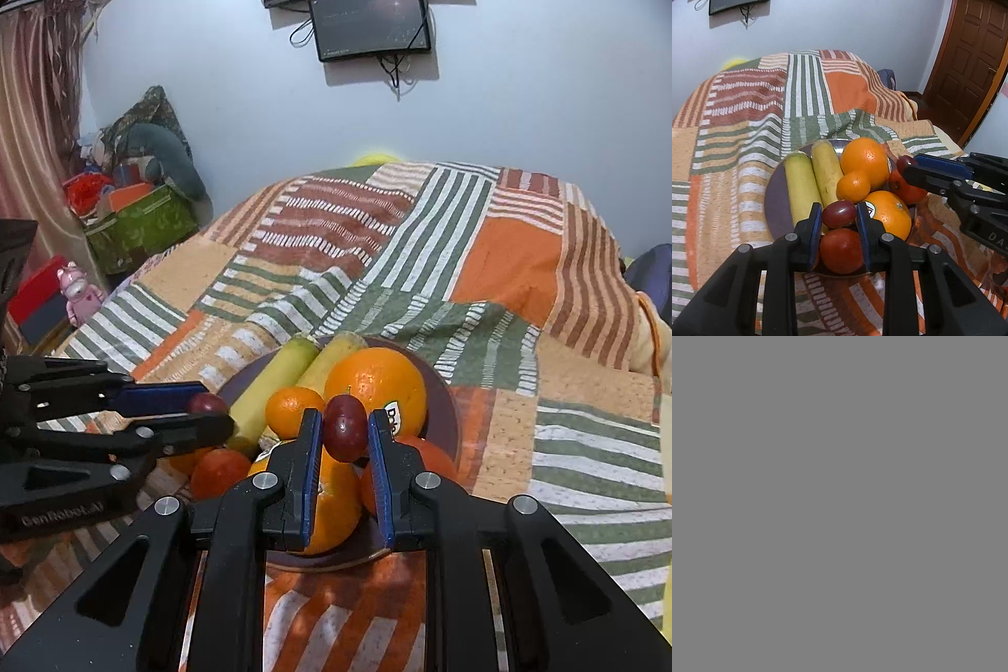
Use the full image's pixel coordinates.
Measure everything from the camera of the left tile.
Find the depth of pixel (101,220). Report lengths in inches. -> 43.8
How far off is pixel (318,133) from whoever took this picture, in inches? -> 42.8
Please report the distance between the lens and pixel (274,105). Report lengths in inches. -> 40.9
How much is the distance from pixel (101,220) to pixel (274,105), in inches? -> 36.5
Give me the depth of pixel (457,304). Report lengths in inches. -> 11.8
